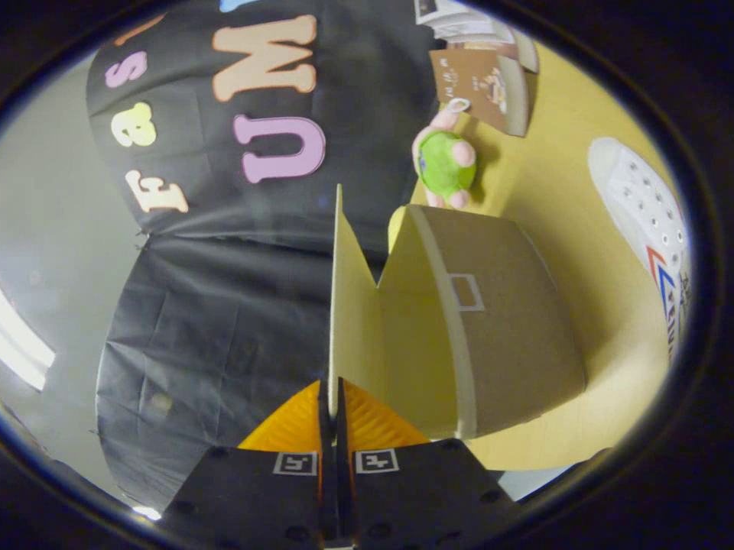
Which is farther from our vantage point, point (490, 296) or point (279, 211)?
point (279, 211)

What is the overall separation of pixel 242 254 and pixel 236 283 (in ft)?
0.54

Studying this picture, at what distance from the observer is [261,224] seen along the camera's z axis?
3.336 ft

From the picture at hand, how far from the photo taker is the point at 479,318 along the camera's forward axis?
0.588ft

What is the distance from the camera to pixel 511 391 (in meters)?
0.14

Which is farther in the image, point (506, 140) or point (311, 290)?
point (311, 290)

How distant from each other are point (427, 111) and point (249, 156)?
620mm

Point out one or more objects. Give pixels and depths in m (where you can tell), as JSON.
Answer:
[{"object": "white shoe", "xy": [646, 214]}, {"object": "storage box", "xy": [501, 321], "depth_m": 0.181}, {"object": "brown card", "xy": [474, 90]}]

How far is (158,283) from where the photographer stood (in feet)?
2.92

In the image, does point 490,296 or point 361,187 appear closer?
point 490,296

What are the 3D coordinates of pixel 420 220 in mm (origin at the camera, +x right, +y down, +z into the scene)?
(57, -65, 254)

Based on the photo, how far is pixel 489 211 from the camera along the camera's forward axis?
380mm

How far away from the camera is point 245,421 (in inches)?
25.16

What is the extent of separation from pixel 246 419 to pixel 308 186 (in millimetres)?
989

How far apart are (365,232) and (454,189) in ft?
2.29

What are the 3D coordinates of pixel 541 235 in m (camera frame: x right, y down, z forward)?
(0.233, -0.061, 0.269)

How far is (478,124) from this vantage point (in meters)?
0.35

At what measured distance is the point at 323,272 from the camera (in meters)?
1.06
